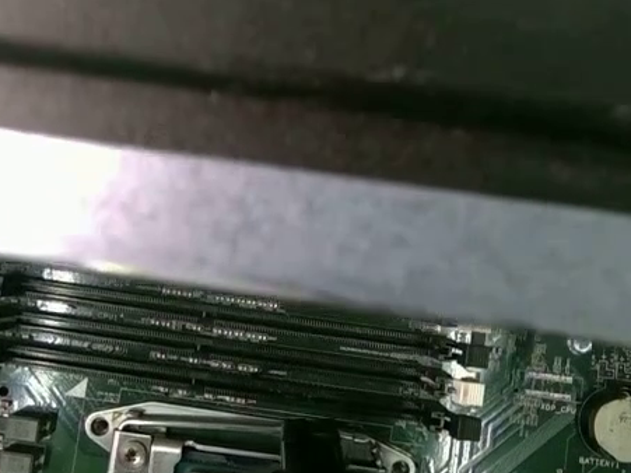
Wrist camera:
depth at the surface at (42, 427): 6.5 inches
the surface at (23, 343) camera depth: 6.6 inches
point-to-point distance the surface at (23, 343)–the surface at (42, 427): 1.0 inches
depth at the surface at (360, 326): 6.6 inches
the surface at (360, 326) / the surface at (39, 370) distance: 4.0 inches
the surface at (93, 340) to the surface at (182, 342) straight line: 1.1 inches
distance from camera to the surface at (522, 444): 7.1 inches
